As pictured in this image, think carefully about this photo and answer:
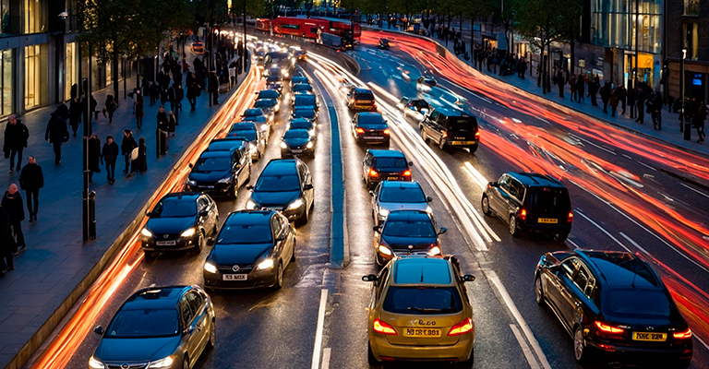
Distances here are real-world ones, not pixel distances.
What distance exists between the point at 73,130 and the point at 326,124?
1513 cm

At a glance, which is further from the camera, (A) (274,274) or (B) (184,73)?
(B) (184,73)

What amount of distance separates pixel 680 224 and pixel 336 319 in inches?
518

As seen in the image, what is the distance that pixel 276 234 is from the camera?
62.7 feet

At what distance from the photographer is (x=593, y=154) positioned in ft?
123

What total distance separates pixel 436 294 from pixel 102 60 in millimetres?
36021

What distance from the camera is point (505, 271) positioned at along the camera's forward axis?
19.7 meters

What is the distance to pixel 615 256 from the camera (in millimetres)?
15320

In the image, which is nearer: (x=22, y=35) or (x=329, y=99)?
(x=22, y=35)

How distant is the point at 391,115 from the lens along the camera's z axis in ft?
174

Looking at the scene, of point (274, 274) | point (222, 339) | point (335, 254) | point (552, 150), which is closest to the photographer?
point (222, 339)

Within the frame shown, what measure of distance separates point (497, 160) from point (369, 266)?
1655cm

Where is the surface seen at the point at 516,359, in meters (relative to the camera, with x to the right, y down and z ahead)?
(2.65, 2.86, 14.07)

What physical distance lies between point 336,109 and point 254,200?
32875 millimetres

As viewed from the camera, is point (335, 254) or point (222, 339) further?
point (335, 254)

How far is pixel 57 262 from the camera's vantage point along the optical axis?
63.5ft

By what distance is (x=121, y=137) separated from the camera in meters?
37.7

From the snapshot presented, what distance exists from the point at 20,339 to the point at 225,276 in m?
4.27

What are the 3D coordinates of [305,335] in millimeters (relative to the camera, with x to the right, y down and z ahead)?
(-878, 2683, 15305)

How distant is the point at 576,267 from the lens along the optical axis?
15.2 metres

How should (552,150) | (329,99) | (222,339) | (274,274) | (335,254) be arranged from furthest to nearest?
1. (329,99)
2. (552,150)
3. (335,254)
4. (274,274)
5. (222,339)

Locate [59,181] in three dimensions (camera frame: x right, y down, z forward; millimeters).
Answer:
(-9838, -108, 28719)

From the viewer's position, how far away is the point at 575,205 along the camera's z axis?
2739 cm
